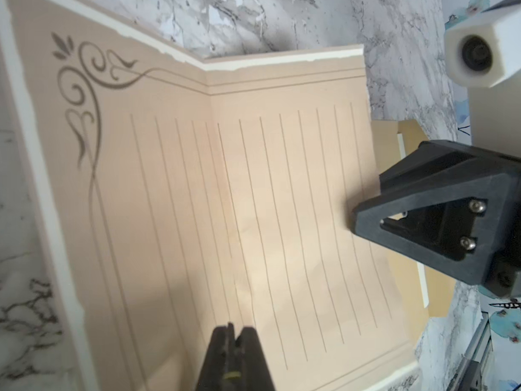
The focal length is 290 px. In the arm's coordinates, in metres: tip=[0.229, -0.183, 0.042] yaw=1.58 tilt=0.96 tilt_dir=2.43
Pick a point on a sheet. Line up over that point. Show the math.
Sheet: pixel (258, 204)
Spot straight below the gripper: (200, 328)
Offset right in the picture ~ 0.037 m
Offset up in the picture ~ 0.046 m
Picture right, in the arm's axes = (cos(yaw), sin(yaw)) = (cos(1.58), sin(1.58)) = (-0.009, 1.000)
Picture up, in the arm's axes = (-sin(yaw), cos(yaw)) = (-1.000, -0.009)
Move = offset right * picture right + offset up * picture up = 0.037 * (-0.009, 1.000) + 0.046 * (-1.000, -0.009) = (-0.046, 0.037) m
Goal = tip + move = (0.229, -0.183) + (-0.046, 0.037) = (0.183, -0.146) m
Distance to move = sqrt((-0.046)**2 + 0.037**2) = 0.059 m
Lined up before moving (within 0.02 m)? 0.059 >= 0.02, so no
